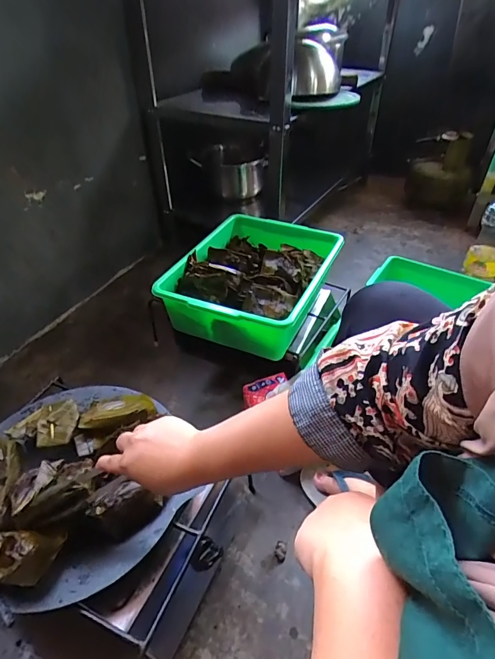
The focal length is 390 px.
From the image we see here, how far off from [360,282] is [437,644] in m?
1.215

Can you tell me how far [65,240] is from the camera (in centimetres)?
113.8

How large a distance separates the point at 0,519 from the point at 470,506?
1.850 feet

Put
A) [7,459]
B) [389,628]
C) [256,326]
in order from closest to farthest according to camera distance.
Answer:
[389,628]
[7,459]
[256,326]

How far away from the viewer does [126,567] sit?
518 millimetres

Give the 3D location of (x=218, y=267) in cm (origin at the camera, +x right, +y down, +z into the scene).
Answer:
(-6.2, -13.4, 85.3)

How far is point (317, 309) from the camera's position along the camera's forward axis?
108.8 cm

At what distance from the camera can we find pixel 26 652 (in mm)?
577

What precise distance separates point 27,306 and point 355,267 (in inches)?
41.47

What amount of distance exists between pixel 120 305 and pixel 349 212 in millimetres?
1054

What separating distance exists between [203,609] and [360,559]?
502 mm

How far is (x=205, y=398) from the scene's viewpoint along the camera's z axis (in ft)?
3.067

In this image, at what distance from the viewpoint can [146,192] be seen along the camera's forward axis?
51.55 inches

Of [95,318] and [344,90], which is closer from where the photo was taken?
[95,318]

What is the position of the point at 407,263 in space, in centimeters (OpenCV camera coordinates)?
(46.6, -19.3, 114.4)

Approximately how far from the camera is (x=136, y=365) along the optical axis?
972 mm

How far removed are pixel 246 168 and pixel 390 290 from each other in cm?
102.1

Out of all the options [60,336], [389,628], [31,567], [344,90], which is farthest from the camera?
[344,90]

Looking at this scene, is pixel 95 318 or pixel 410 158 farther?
pixel 410 158

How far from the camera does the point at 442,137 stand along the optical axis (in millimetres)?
1636

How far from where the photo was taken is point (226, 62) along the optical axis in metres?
1.678

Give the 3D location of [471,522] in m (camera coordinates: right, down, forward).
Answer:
(0.127, 0.109, 0.223)
